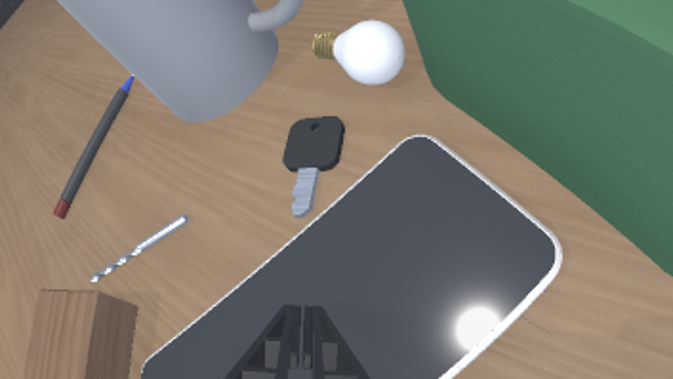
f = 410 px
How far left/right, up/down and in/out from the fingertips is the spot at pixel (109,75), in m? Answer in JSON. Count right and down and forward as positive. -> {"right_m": -0.156, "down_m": -0.100, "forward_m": 0.187}
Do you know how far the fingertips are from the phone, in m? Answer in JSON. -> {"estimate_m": 0.025}
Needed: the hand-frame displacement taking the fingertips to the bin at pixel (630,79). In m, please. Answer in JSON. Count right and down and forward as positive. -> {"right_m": 0.062, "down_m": -0.059, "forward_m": -0.046}
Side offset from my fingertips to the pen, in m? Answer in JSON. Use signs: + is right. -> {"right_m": -0.135}
